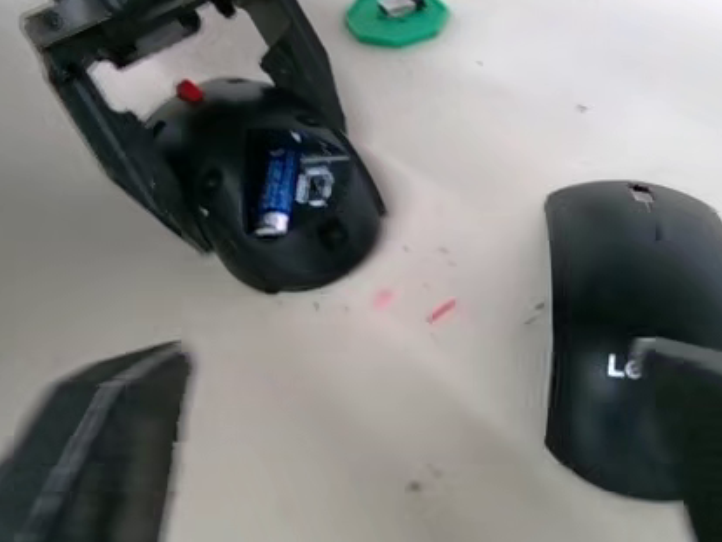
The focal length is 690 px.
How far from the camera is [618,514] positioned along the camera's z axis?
17.6 centimetres

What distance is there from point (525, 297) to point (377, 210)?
6.0cm

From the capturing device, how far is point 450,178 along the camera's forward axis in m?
0.263

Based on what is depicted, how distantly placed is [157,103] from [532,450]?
217 millimetres

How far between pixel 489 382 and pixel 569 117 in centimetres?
13.2

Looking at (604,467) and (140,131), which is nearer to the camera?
(604,467)

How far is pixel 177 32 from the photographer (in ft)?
0.872

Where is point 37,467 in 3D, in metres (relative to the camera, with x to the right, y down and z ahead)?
(-0.030, 0.018, 0.061)

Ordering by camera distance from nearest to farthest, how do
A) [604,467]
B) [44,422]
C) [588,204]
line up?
[44,422], [604,467], [588,204]

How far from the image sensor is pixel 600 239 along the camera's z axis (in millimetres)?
205

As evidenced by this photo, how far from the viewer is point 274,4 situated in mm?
254

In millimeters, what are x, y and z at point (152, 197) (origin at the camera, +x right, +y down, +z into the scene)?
(-68, -24, 223)

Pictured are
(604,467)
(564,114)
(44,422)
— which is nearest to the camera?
(44,422)

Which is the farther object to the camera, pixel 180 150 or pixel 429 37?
pixel 429 37

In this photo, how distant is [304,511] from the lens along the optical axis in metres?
0.180

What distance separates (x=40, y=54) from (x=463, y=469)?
17.9 centimetres

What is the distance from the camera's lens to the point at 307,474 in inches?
7.36

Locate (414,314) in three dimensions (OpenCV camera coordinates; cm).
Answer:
(1.7, 1.4, 22.3)

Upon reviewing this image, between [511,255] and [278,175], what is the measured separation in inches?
3.30

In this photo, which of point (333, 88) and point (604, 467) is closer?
point (604, 467)

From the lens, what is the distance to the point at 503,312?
0.723ft

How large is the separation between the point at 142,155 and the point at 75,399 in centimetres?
16.3

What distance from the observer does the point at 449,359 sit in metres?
0.210
